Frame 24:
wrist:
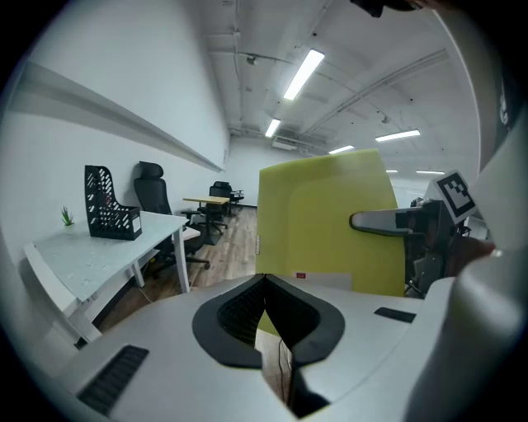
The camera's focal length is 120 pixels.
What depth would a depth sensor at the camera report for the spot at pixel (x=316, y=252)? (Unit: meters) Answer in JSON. {"result_m": 0.17}
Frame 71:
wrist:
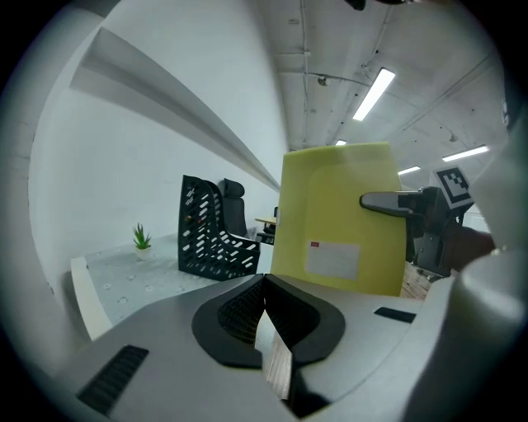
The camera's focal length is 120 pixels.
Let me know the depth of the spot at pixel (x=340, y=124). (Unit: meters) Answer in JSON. {"result_m": 2.52}
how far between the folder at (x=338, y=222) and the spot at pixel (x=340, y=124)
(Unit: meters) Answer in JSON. {"result_m": 3.78}
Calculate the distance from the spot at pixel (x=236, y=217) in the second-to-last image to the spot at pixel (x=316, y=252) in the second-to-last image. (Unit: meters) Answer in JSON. {"result_m": 3.51}
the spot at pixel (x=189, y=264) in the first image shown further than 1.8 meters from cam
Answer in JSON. {"result": false}
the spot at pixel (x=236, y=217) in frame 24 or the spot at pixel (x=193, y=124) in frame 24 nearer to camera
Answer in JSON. {"result": "spot at pixel (x=193, y=124) in frame 24"}
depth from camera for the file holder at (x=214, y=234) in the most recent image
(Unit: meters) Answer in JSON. {"result_m": 0.34}
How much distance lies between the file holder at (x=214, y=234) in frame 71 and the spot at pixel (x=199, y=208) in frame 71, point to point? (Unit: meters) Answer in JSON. {"result_m": 0.09}
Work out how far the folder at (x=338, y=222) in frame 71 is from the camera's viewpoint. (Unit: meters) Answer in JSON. {"result_m": 0.19}
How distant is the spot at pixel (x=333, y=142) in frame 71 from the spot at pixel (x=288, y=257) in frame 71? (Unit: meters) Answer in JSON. {"result_m": 4.48}
